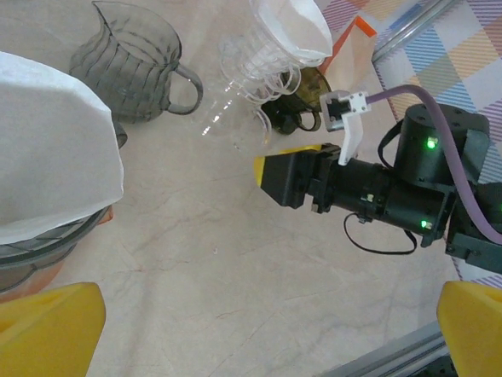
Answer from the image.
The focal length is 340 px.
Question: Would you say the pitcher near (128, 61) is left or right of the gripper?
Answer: left

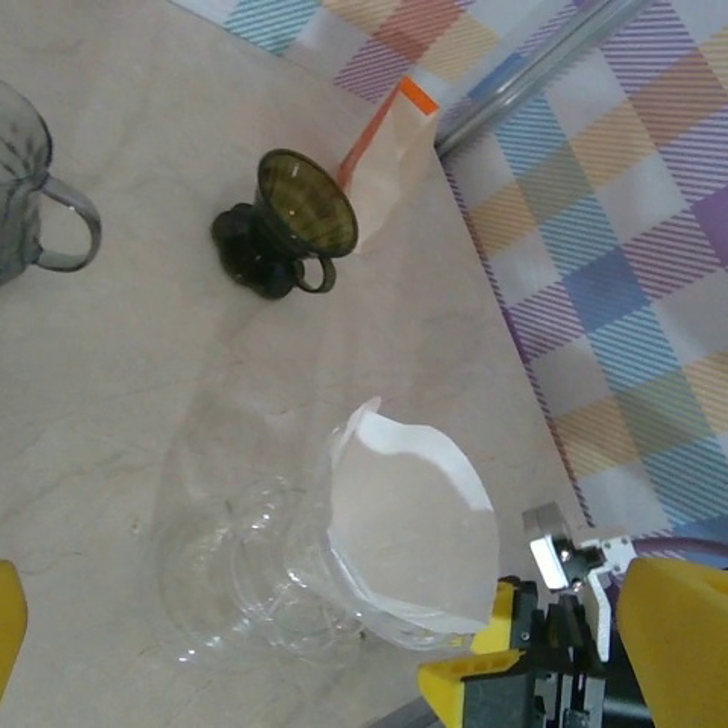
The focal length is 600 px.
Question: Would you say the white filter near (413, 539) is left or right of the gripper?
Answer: right

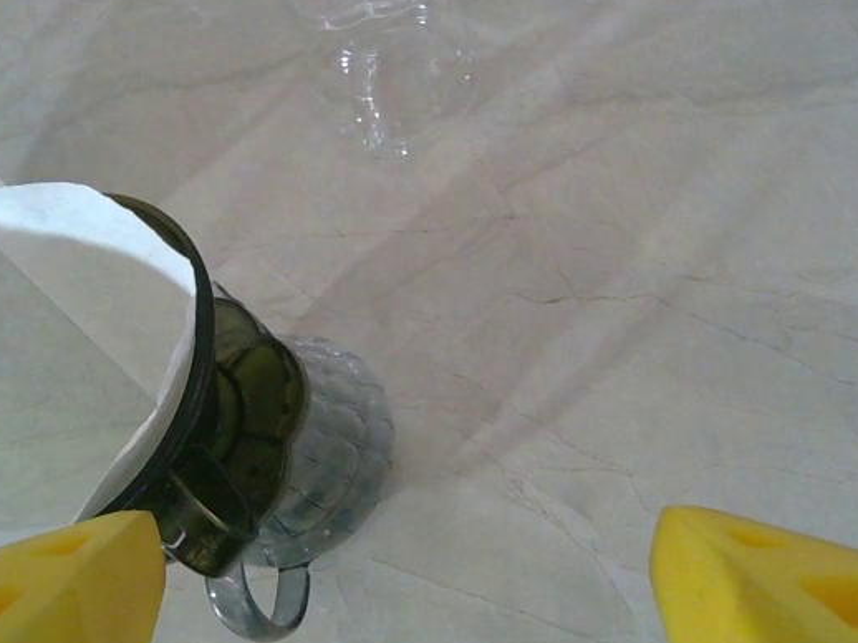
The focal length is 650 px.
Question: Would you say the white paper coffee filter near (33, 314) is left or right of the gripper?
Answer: left

